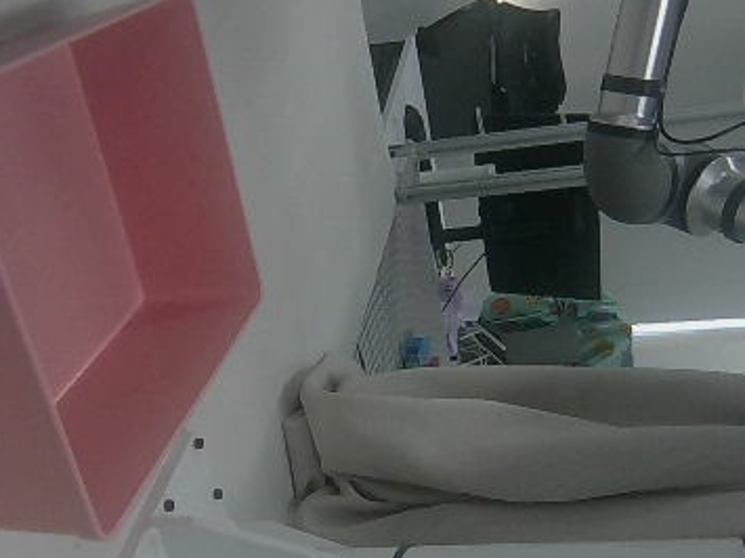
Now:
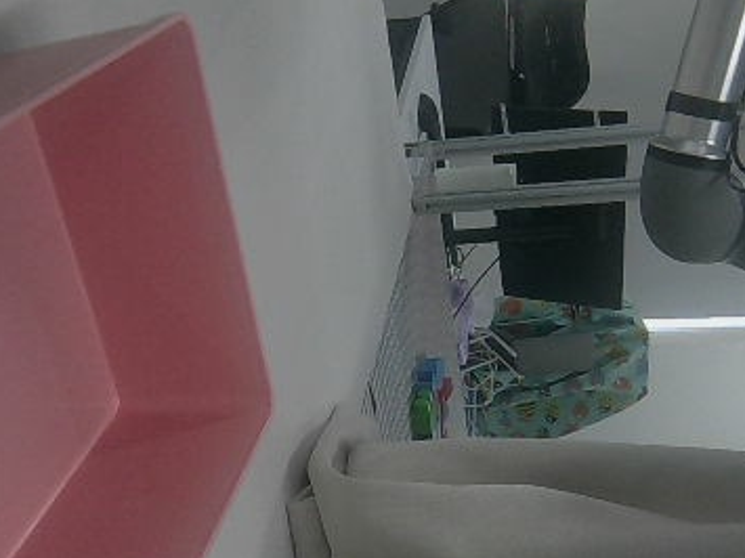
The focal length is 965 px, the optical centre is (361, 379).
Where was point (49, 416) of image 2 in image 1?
[93, 293]
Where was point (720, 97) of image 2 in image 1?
[646, 76]
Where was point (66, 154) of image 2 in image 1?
[102, 97]
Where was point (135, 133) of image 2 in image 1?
[153, 79]
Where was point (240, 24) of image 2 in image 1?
[233, 19]
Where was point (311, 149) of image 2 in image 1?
[298, 131]
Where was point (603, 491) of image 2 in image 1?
[551, 407]
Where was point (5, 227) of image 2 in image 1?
[60, 147]
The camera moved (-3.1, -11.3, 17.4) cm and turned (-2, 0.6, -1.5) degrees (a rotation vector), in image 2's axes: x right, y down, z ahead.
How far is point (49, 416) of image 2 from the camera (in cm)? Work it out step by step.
Match in image 1: (93, 293)
Lens distortion: small
Corrected for the turn = (93, 293) rotated by (2, -0.6, 1.5) degrees = (84, 251)
Shift in y = 251 - 416 = -165 px
Pixels from centre = 251 - 379 = -128 px
Depth = (focal length · move down - pixels from centre · move ahead) / shift = (965 · (-11.3) - (-128) · 17.4) / (-165) = (-10904.5 - (-2227.2)) / (-165) = -8677.3 / (-165) = 52.6 cm
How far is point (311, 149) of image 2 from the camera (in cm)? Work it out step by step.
Match in image 1: (298, 131)
Lens distortion: small
Corrected for the turn = (298, 131) rotated by (2, -0.6, 1.5) degrees = (294, 93)
Shift in y = 93 - 149 = -56 px
Pixels from centre = 93 - 379 = -286 px
Depth = (focal length · move down - pixels from centre · move ahead) / shift = (965 · (-11.3) - (-286) · 17.4) / (-56) = (-10904.5 - (-4976.4)) / (-56) = -5928.1 / (-56) = 105.9 cm
